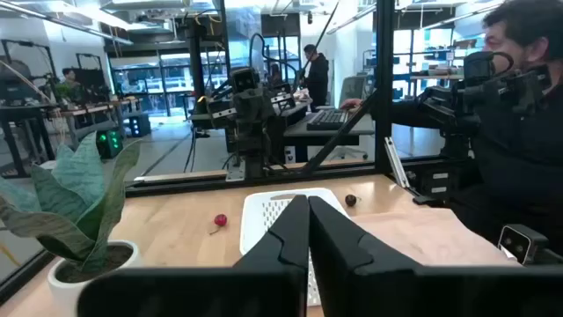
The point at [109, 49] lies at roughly 15.3 ft from the camera.
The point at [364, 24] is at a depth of 14.5 ft.
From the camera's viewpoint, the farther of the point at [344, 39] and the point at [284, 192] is the point at [344, 39].
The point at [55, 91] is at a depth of 11.4 ft.
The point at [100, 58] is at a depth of 15.4 ft.
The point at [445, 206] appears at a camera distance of 2.1 ft.
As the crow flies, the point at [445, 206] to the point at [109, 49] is 18.1 ft.
